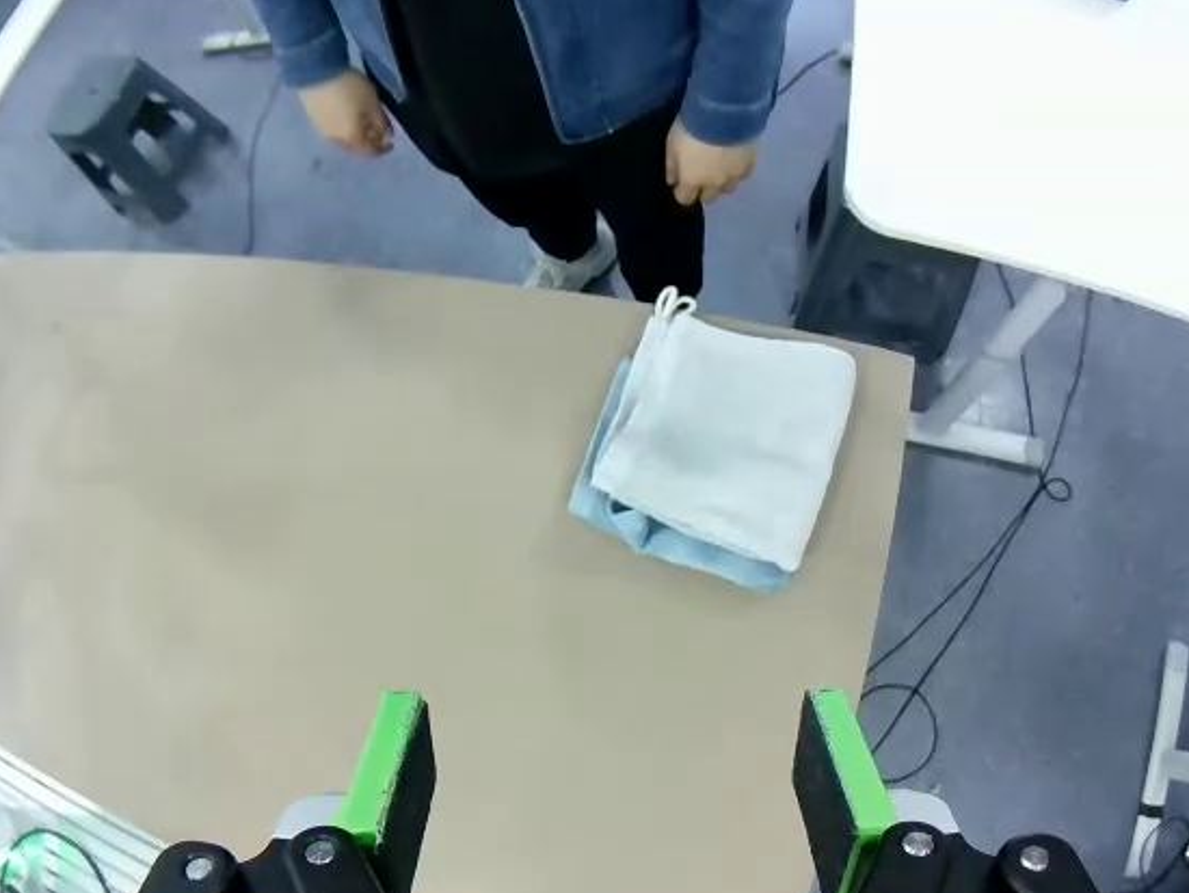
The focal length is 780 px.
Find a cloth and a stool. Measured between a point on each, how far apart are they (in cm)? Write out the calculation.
Cloth: at (716, 444), depth ≈ 60.5 cm
Stool: at (119, 100), depth ≈ 151.6 cm
Offset across the image ≈ 164.7 cm
Depth offset = 151.6 - 60.5 = 91.1 cm
Straight-line distance = √(offset across the image² + depth offset²) = √(164.7² + 91.1²) = 188.2 cm
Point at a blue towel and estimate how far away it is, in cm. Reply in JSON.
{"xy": [643, 532], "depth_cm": 60.6}
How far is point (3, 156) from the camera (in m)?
2.125
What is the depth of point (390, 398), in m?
0.693
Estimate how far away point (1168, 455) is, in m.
1.404
